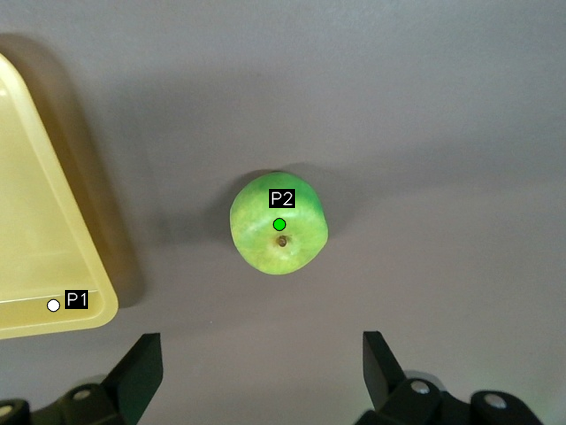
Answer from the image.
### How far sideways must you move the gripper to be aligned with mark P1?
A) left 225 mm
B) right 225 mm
A

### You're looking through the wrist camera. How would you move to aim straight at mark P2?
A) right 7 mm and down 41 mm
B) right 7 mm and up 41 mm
B

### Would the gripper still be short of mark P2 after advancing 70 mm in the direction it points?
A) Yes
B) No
A

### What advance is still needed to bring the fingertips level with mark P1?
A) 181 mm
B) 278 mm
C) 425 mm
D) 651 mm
A

